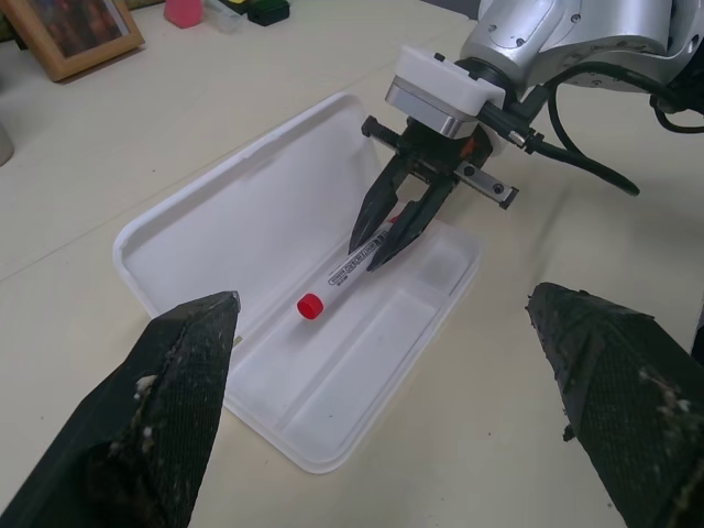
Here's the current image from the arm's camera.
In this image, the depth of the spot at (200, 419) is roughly 0.076 metres.
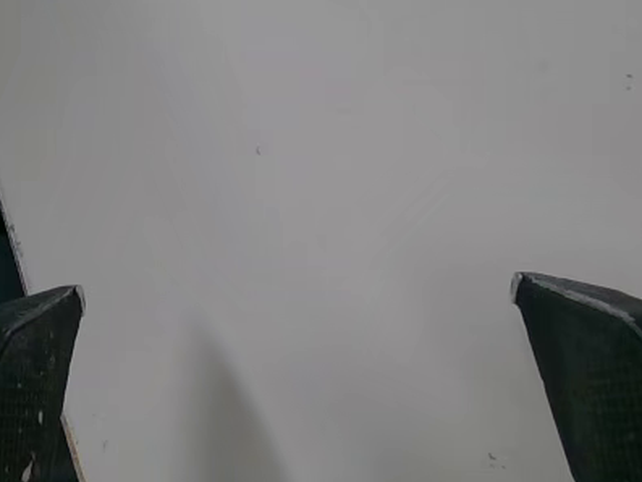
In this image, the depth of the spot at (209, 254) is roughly 0.152 metres.
